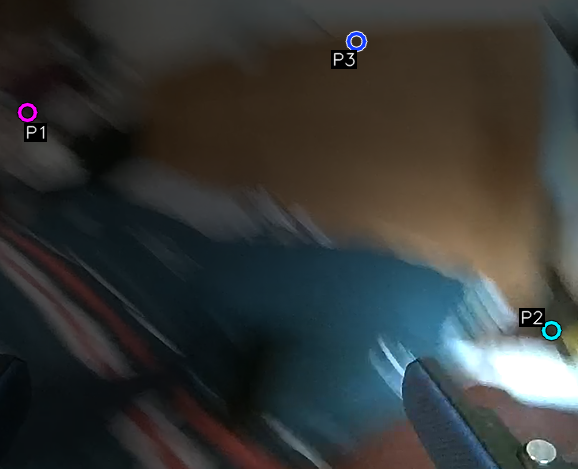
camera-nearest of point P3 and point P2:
point P2
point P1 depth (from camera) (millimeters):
1402
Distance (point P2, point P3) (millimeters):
529
